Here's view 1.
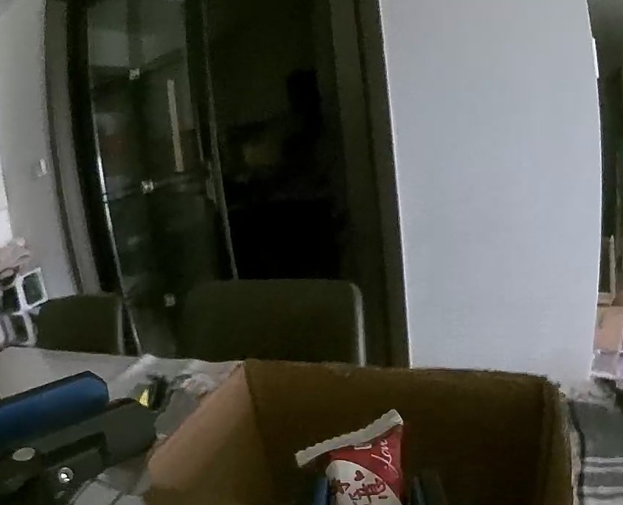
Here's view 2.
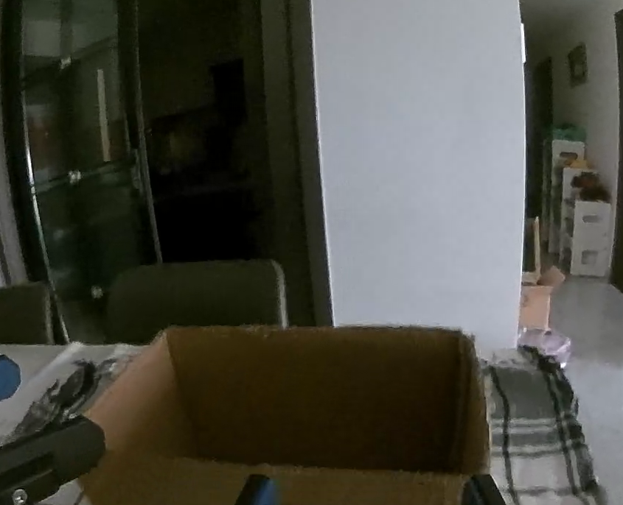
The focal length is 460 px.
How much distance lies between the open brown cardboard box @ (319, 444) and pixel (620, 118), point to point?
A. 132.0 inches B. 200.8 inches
A
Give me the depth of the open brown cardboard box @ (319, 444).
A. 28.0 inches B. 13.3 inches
B
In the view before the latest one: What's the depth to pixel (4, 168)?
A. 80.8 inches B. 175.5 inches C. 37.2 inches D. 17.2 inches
A
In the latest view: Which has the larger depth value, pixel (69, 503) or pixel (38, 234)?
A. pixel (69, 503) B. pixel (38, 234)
B
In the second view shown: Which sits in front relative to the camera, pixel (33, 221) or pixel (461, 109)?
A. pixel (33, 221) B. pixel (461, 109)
B
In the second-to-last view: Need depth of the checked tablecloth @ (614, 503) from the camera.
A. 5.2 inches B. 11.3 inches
B
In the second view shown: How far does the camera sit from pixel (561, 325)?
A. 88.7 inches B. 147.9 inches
A
